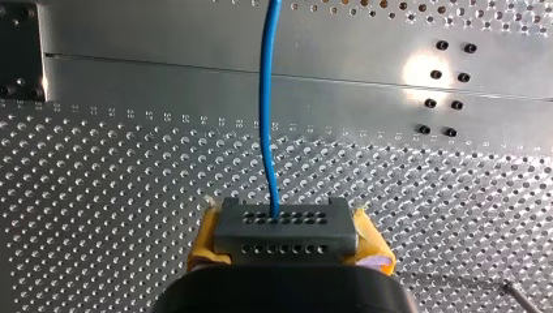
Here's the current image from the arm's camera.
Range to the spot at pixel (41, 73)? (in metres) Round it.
0.42
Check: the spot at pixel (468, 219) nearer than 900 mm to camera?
yes
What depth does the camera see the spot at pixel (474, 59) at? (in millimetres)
419
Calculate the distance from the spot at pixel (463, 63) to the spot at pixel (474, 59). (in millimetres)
11
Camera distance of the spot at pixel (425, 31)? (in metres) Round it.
0.41
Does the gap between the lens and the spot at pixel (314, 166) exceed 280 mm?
yes
